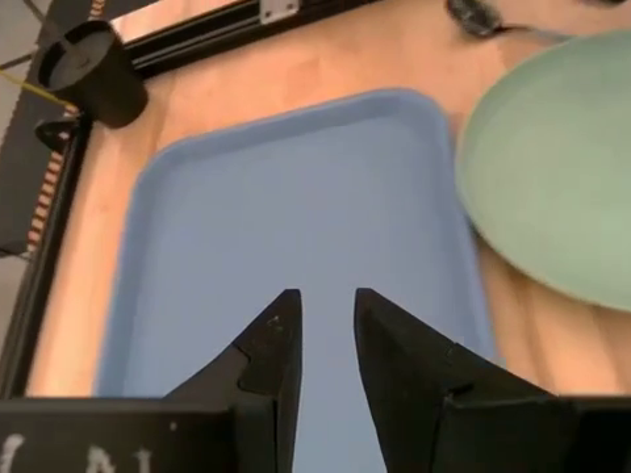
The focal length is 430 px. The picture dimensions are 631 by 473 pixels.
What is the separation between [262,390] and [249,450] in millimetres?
16

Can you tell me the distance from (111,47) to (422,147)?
38.6cm

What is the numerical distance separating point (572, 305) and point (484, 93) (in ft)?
0.630

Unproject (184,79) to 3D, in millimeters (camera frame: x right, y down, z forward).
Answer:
(-181, -217, 578)

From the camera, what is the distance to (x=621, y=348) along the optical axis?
0.301 meters

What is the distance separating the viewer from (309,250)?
0.403 meters

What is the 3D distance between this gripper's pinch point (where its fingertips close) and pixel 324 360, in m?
0.256

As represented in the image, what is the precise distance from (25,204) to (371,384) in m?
2.282

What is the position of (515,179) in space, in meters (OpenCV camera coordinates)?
(0.171, -0.049, 0.376)

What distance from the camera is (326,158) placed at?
445 millimetres

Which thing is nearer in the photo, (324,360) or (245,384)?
(245,384)

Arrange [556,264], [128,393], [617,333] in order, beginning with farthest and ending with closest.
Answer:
[128,393] > [556,264] > [617,333]

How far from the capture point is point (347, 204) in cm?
41.3

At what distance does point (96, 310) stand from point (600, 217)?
0.482 metres

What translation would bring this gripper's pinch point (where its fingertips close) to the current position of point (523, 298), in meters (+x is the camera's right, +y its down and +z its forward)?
(0.155, 0.027, 0.223)

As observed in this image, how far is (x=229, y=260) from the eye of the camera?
1.387ft

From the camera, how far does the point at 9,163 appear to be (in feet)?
6.876

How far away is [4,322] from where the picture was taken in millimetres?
1658

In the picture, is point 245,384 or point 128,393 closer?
point 245,384

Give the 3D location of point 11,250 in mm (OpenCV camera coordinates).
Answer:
(-1361, 62, 1805)

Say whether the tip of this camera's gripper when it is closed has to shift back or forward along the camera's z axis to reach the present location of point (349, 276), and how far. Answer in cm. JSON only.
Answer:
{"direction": "forward", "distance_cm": 27.0}

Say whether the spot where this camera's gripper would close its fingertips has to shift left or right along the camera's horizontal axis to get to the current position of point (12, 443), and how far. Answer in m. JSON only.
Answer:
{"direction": "left", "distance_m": 0.029}

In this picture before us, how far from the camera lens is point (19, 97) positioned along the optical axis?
2379 mm

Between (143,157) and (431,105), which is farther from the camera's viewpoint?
(143,157)

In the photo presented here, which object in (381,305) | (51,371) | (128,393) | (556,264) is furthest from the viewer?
(51,371)

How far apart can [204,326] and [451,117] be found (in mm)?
313

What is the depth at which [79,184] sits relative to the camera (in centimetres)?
54.9
